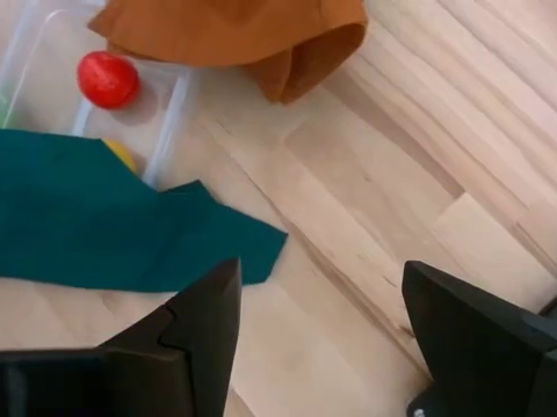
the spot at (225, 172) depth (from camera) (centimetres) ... 37.3
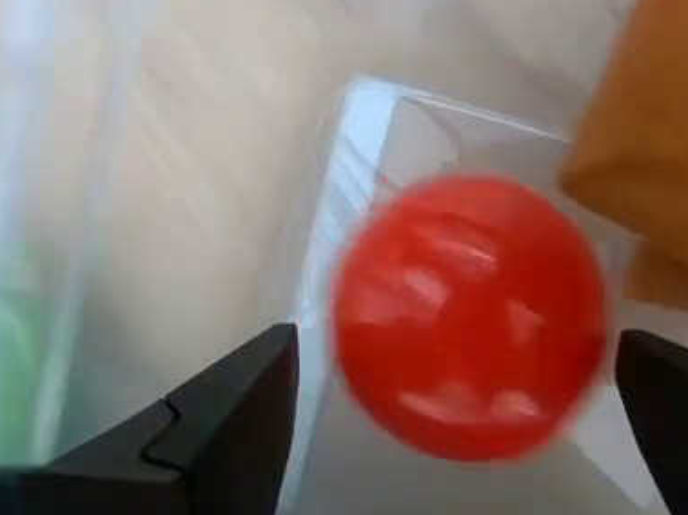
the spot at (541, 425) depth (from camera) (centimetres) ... 9.3
